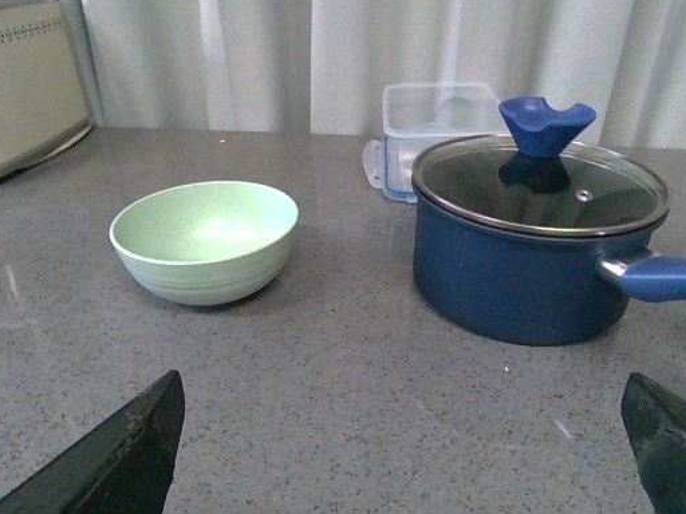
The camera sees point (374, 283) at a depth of 41.7 cm.
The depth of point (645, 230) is 30.7 cm.
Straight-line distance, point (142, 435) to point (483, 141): 38.7 cm.
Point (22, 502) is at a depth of 6.6 cm.
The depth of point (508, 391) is 31.3 cm.
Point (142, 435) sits 8.1 cm from the camera.
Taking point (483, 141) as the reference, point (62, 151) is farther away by 27.8 cm.
